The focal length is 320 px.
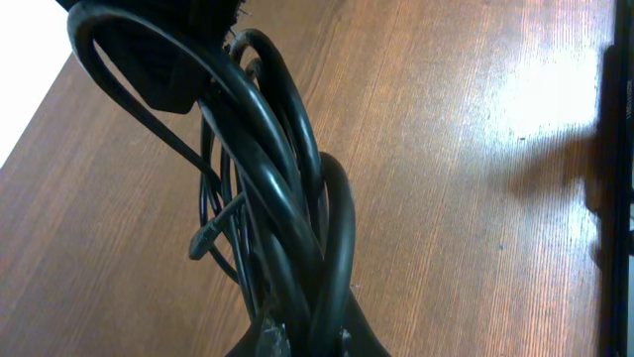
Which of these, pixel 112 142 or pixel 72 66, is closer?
pixel 112 142

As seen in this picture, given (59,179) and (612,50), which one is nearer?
(612,50)

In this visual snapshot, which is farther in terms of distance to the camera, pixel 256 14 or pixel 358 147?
pixel 256 14

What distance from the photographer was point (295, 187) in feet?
0.279

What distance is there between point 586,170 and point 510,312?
0.163 metres

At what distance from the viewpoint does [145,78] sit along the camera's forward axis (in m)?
0.102

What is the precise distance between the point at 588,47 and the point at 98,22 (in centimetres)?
46.9

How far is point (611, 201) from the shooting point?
11.99 inches

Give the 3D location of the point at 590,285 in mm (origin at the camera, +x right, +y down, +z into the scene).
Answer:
(245, 95, 285)

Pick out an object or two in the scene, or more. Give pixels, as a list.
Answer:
- cables (288,199)

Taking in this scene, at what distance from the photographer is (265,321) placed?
0.219 ft

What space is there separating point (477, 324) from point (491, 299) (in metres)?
0.026

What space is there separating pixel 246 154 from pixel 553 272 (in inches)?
13.07

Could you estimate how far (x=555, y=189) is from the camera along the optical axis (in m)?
0.316

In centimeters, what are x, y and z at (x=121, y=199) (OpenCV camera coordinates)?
(-25.0, 2.6, 40.6)

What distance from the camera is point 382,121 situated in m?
0.374

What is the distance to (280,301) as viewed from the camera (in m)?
0.076

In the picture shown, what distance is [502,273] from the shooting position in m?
0.301
